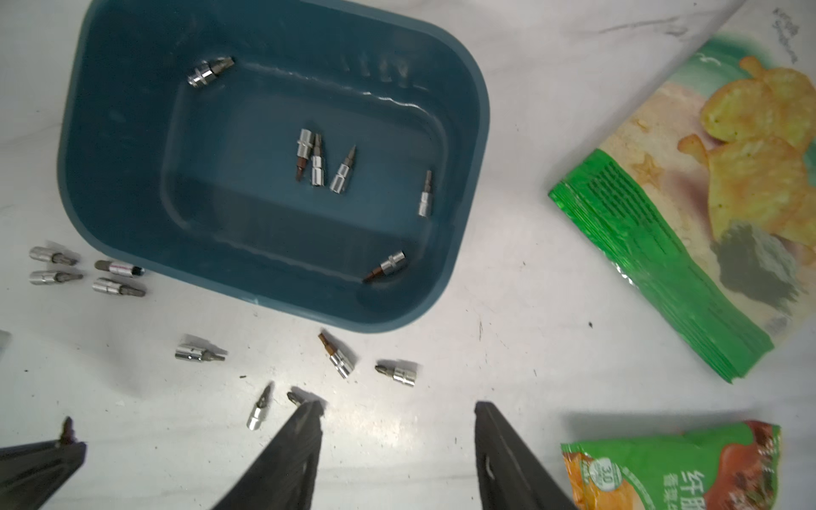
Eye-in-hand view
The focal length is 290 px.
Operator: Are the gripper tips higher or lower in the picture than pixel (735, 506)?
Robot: higher
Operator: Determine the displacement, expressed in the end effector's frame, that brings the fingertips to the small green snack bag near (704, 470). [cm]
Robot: right: 21.1cm, down: 12.6cm and forward: 5.5cm
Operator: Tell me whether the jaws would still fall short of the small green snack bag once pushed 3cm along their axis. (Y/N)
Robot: Y
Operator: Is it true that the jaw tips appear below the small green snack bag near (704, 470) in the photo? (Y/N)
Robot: N
